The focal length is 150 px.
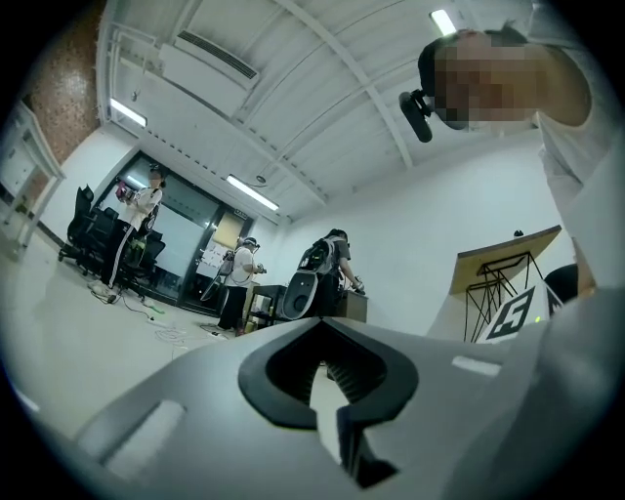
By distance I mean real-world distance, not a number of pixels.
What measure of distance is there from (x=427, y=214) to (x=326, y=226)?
172.9 centimetres

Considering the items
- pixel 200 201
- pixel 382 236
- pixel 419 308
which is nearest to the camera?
pixel 419 308

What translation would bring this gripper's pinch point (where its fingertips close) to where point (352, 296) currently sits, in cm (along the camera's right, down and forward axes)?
(36.0, 45.2, 134.8)

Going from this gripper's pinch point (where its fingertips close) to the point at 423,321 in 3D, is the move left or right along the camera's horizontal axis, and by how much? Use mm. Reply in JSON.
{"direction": "right", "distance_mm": 1050}

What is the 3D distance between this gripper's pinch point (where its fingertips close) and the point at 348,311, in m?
1.399

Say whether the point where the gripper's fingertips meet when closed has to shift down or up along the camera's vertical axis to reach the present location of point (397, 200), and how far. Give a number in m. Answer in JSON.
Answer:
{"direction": "up", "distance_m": 0.754}

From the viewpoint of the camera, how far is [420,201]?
1.724 metres

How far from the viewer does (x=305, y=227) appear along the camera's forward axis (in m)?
3.318

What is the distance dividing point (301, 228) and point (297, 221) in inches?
14.10

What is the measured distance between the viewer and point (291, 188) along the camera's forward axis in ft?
10.134

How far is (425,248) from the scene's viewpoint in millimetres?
1473

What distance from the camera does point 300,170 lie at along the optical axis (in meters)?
2.684

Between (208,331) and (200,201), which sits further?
(200,201)

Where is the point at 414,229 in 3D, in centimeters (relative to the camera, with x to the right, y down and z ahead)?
(123.1, -22.1, 164.8)

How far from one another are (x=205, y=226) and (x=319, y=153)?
9.426 feet

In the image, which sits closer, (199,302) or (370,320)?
(370,320)

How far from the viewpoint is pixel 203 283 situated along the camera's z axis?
2609 millimetres

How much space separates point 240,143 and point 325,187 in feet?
6.182

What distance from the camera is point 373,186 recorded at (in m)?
2.462

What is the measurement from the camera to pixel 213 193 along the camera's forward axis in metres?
3.092

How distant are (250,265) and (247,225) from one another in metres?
1.967

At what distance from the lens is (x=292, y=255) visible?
3.168 metres

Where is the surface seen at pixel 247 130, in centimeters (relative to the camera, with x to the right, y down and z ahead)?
(-113.3, -193.5, 192.2)

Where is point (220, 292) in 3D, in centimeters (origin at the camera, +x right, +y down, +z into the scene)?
(-208.8, 97.9, 280.3)

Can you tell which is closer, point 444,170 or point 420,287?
point 420,287

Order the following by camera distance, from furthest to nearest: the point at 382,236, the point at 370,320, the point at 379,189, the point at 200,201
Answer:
1. the point at 200,201
2. the point at 379,189
3. the point at 382,236
4. the point at 370,320

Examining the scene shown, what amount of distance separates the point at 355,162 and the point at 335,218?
108.8 centimetres
